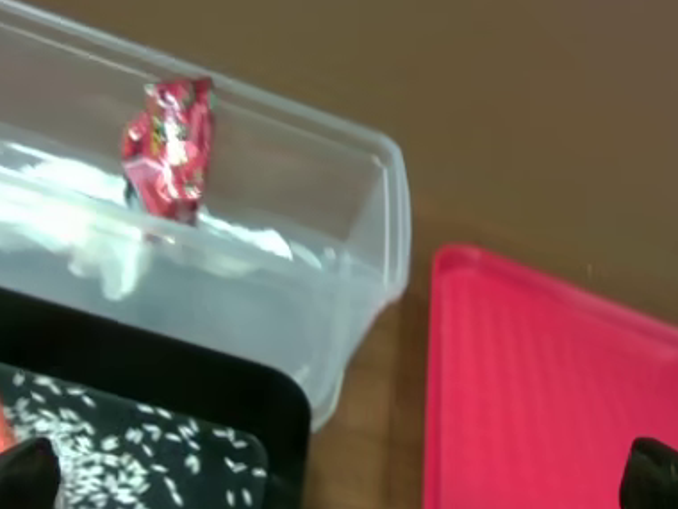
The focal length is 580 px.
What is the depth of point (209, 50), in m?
0.54
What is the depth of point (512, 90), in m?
0.54
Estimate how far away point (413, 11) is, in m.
0.51
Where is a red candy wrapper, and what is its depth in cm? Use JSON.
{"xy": [165, 147], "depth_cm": 37.2}
